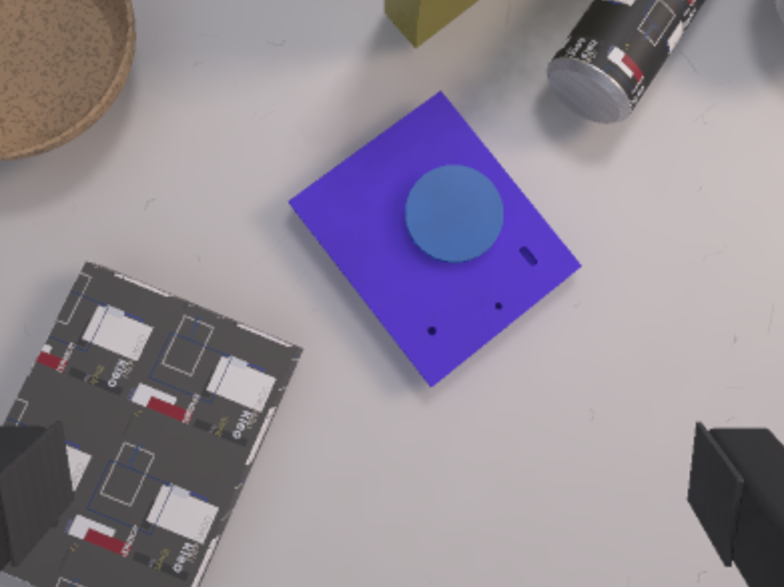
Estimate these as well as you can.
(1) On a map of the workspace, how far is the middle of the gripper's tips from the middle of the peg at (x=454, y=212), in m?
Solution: 0.095 m
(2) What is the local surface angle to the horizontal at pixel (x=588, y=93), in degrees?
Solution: 90 deg
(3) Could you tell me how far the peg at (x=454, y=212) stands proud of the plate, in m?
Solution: 0.007 m
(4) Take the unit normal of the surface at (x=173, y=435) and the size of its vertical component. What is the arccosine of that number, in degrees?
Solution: 0 deg
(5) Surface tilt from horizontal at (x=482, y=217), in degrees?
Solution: 0 deg
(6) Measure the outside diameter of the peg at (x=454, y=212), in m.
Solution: 0.053 m
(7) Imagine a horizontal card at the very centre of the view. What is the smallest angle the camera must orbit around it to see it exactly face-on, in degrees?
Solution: 4 deg
